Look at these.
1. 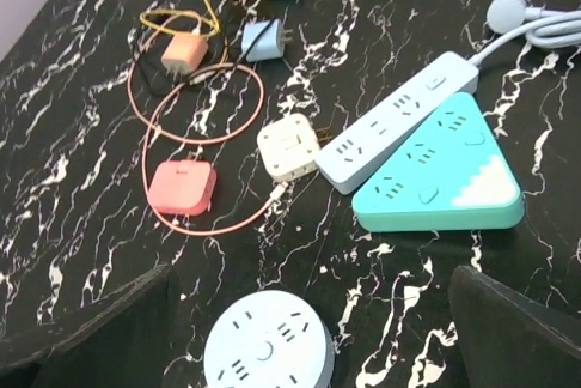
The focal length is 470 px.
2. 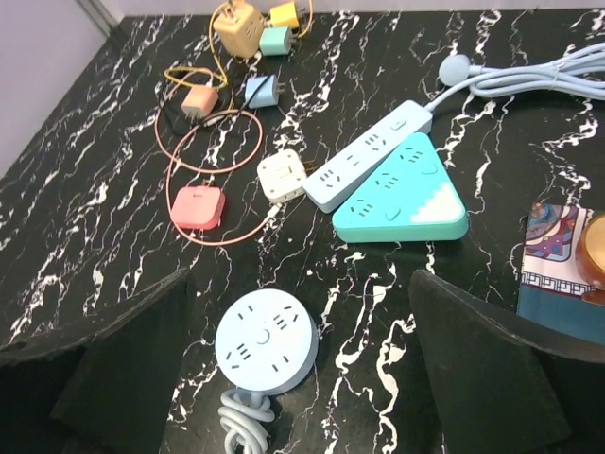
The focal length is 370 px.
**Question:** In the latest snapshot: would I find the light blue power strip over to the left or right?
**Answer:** Right

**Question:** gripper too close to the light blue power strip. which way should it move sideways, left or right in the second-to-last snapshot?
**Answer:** Left

